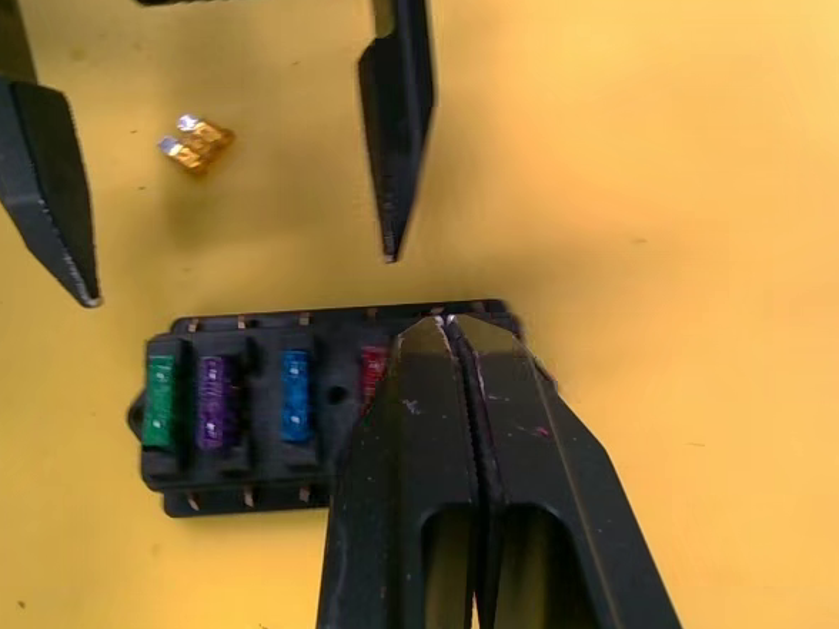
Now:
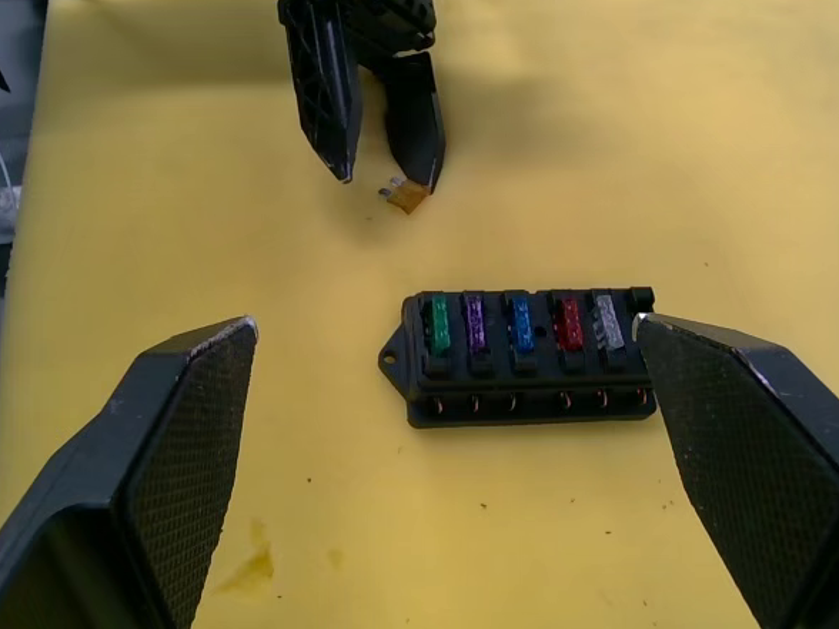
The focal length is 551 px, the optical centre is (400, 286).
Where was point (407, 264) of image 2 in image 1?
[192, 261]
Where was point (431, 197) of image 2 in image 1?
[237, 151]
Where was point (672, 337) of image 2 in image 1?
on the gripper
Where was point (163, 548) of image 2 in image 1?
on the gripper
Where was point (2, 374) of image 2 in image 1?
out of view
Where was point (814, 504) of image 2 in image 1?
on the gripper
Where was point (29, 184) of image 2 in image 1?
out of view
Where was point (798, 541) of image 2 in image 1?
on the gripper
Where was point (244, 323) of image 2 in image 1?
on the gripper
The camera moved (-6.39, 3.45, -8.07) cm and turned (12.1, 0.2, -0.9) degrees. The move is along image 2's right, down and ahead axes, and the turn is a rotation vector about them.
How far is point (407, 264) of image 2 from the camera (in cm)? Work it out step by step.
Match in image 1: (192, 261)
Lens distortion: small
With the camera's turn undone = (192, 261) rotated by (-12.1, -0.2, 0.9) degrees = (187, 375)
Shift in x = 187 - 407 = -220 px
Pixels from centre = 187 - 400 = -213 px
Depth = (focal length * move right - pixels from centre * move ahead) / shift = (551 * (-6.39) - (-213) * (-8.07)) / (-220) = (-3520.89 - 1718.91) / (-220) = -5239.8 / (-220) = 23.8 cm
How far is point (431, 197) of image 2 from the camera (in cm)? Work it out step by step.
Match in image 1: (237, 151)
Lens distortion: small
With the camera's turn undone = (237, 151) rotated by (-12.1, -0.2, 0.9) degrees = (241, 267)
Shift in x = 241 - 431 = -190 px
Pixels from centre = 241 - 400 = -159 px
Depth = (focal length * move right - pixels from centre * move ahead) / shift = (551 * (-6.39) - (-159) * (-8.07)) / (-190) = (-3520.89 - 1283.13) / (-190) = -4804.02 / (-190) = 25.3 cm
